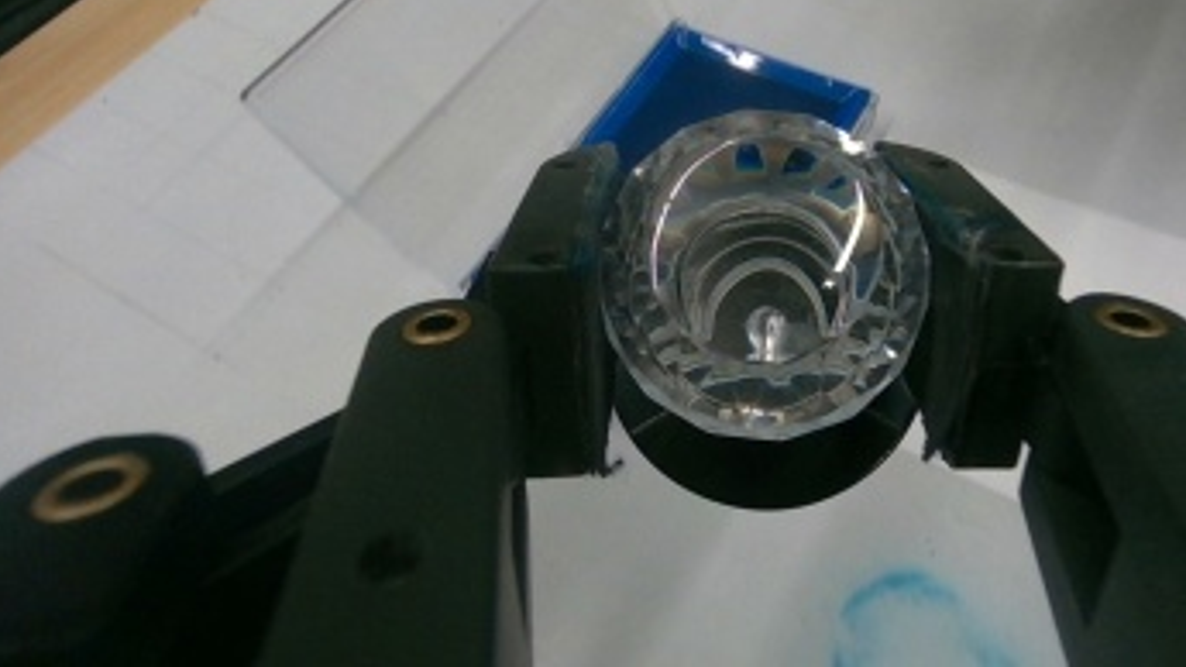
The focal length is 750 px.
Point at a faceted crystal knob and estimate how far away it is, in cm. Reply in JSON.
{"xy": [761, 232], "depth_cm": 9.8}
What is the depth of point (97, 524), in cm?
5.4
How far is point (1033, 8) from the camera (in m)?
0.303
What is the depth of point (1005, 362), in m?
0.085
